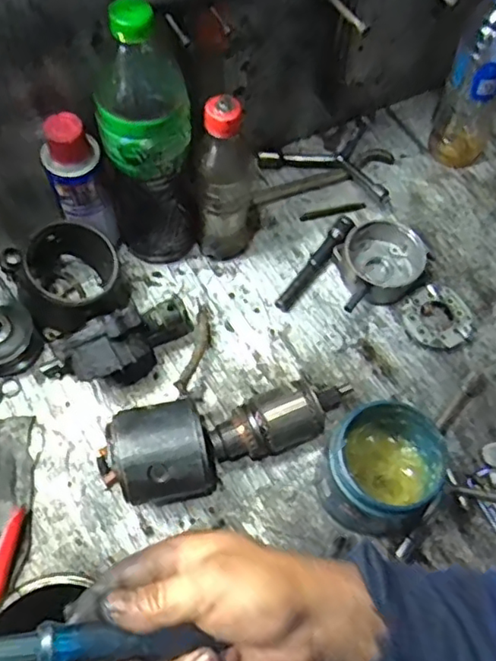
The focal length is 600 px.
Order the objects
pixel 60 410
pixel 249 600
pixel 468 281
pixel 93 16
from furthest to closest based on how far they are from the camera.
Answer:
pixel 468 281 → pixel 60 410 → pixel 93 16 → pixel 249 600

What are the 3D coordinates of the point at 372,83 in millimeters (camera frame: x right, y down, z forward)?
(146, -290, 716)

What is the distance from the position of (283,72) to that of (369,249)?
205 millimetres

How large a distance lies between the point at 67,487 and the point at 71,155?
11.54 inches

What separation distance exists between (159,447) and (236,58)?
14.51 inches

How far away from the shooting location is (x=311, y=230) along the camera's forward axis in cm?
67.3

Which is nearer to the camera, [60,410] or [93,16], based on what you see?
[93,16]

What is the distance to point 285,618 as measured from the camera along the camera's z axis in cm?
31.5

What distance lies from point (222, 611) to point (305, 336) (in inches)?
13.62

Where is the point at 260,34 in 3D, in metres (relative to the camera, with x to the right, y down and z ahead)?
(0.011, -0.274, 0.563)

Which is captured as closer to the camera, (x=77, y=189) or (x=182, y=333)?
(x=77, y=189)

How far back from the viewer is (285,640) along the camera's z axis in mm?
329

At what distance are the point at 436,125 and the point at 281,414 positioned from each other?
0.422 m

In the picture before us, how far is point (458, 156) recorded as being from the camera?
72.4 centimetres

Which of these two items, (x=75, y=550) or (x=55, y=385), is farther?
(x=55, y=385)

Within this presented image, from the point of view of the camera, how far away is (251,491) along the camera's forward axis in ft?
1.786

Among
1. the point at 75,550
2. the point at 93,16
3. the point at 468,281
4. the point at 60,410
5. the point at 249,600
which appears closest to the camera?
the point at 249,600

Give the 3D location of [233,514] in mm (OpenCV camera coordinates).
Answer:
(-13, 164, 534)

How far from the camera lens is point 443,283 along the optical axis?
2.128ft

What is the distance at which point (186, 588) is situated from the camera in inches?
12.40

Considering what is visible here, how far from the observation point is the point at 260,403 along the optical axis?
52.9 cm

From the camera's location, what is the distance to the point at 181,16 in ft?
1.609

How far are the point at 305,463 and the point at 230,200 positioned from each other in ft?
0.841
